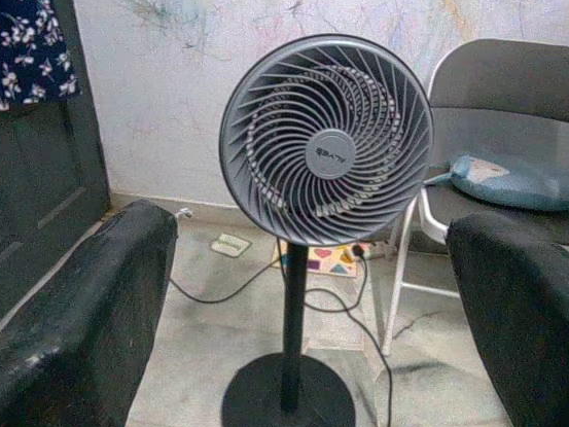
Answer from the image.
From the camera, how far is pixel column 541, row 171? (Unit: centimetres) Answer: Pixel column 541, row 171 sits 95 cm from the camera.
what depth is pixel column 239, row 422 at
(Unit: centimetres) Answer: Pixel column 239, row 422 is at a depth of 89 cm.
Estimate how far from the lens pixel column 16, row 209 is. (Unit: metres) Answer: The z-distance from the camera to pixel column 16, row 209 is 1.08 m.
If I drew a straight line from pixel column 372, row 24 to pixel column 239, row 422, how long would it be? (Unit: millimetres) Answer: Between pixel column 372, row 24 and pixel column 239, row 422, the distance is 1052 mm.
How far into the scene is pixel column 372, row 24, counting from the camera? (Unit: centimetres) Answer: From the lens, pixel column 372, row 24 is about 114 cm away.
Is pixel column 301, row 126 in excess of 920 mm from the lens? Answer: no
